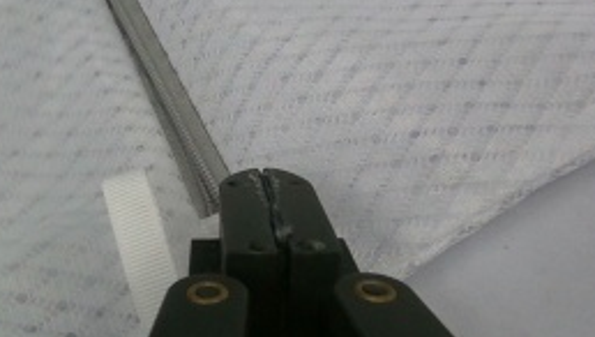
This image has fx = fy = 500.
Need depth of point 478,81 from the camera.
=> 13 cm
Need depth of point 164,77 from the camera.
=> 13 cm
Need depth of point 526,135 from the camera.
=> 12 cm
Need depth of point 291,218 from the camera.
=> 8 cm
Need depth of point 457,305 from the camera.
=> 10 cm
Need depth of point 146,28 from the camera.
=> 15 cm
